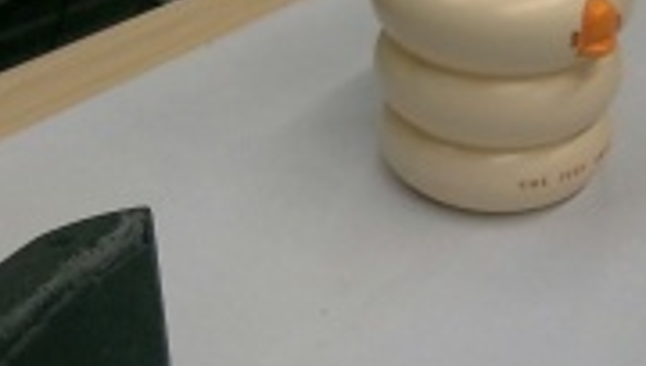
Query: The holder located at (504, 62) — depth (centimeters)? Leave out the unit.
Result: 27.0
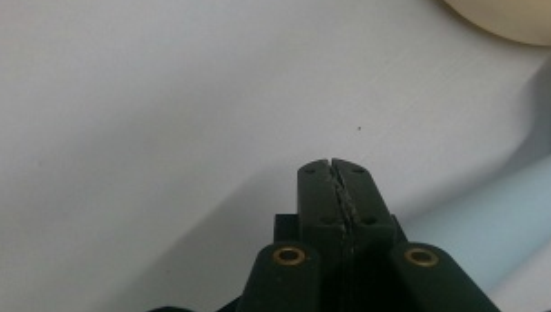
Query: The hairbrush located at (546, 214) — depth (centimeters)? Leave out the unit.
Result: 11.5
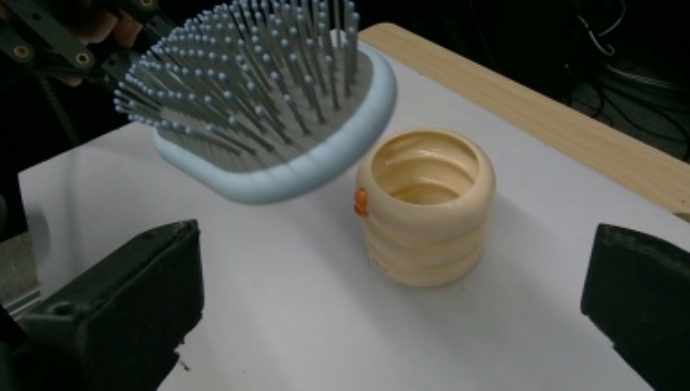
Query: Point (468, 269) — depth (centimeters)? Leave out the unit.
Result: 32.0
